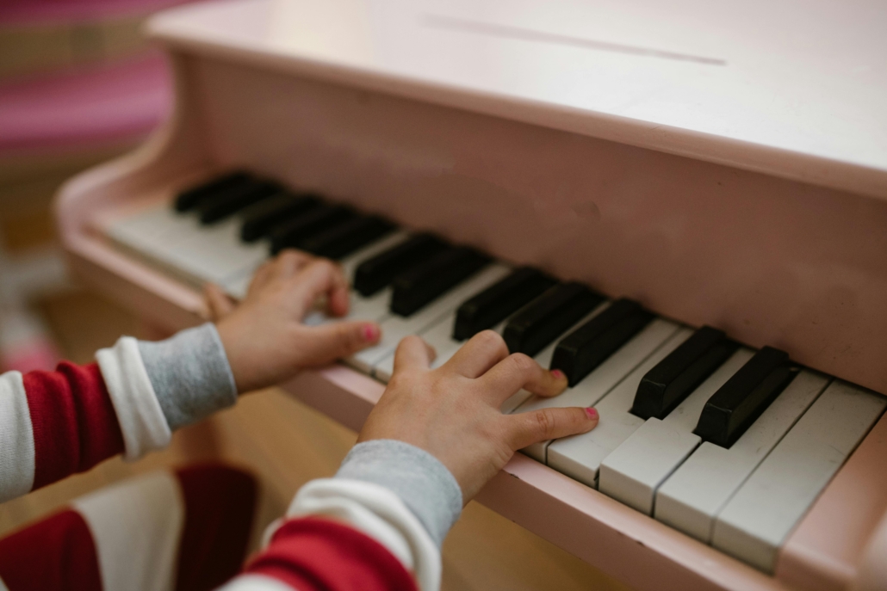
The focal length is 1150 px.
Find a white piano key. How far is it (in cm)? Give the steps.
Position in the image: (731, 464)
Opposite edges: (667, 524), (821, 375)
Apparent size = √((821 - 667)² + (524 - 375)²) = 214 px
True size ≈ 8.9 cm
Depth = focal length × true size / apparent size = 1150 × 8.9 / 214 = 47.8 cm
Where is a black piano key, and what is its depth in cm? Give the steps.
Position in the image: (745, 397)
Opposite edges: (703, 440), (787, 353)
Apparent size = √((787 - 703)² + (440 - 353)²) = 121 px
True size ≈ 5.2 cm
Depth = focal length × true size / apparent size = 1150 × 5.2 / 121 = 49.4 cm
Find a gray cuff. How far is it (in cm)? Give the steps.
Position in the image: (409, 481)
Opposite edges: (355, 446), (459, 514)
Apparent size = √((459 - 355)² + (514 - 446)²) = 124 px
True size ≈ 5.1 cm
Depth = focal length × true size / apparent size = 1150 × 5.1 / 124 = 47.3 cm
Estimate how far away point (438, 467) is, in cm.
47.2
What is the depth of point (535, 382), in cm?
51.4
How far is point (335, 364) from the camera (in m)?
0.58
